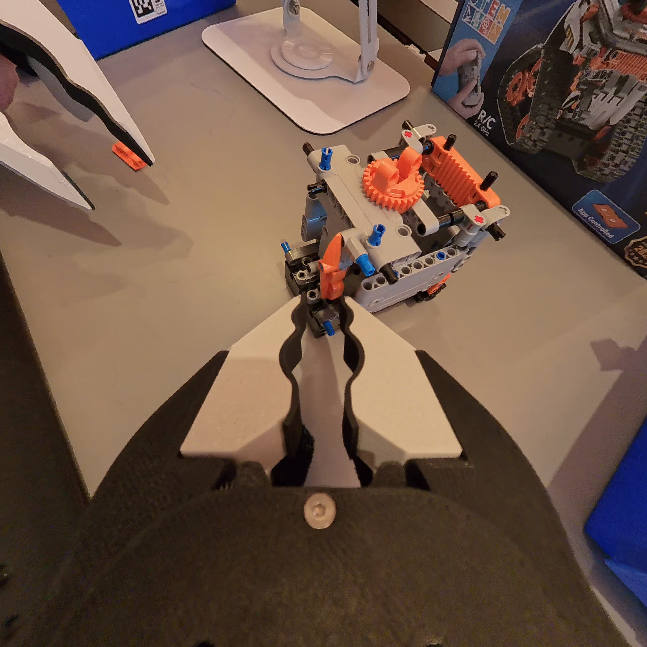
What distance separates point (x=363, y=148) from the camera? 11.3 in.
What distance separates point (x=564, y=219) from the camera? 10.9 in.
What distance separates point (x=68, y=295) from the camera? 7.6 in.
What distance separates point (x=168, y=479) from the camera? 2.3 in.
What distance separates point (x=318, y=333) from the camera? 7.5 in.
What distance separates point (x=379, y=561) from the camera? 1.7 in.
